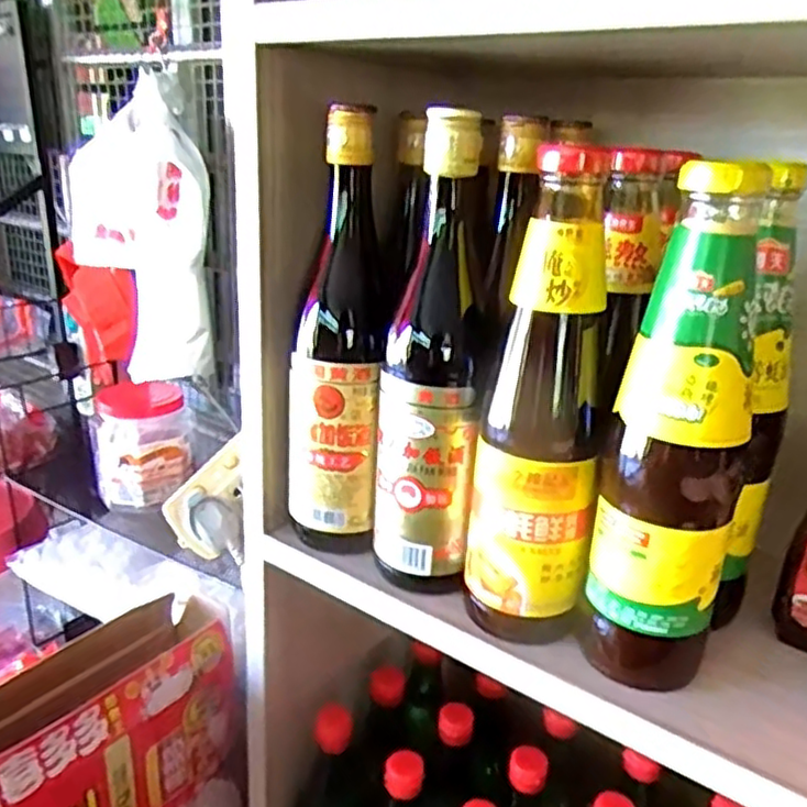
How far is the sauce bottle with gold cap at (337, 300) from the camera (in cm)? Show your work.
Opposite edges: (351, 104), (325, 550)
True span ~ 28.4 cm
Span in pixels = sqrt((351 - 325)**2 + (550 - 104)**2) = 447 px
Focal length ~ 730 px
Distance from the camera = focal length * true span / span in pixels = 730 * 28.4 / 447 = 46.4 cm
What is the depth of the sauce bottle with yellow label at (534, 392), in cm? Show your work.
Opposite edges: (569, 145), (519, 640)
True span ~ 27.4 cm
Span in pixels = sqrt((569 - 519)**2 + (640 - 145)**2) = 498 px
Distance from the camera = focal length * true span / span in pixels = 730 * 27.4 / 498 = 40.2 cm
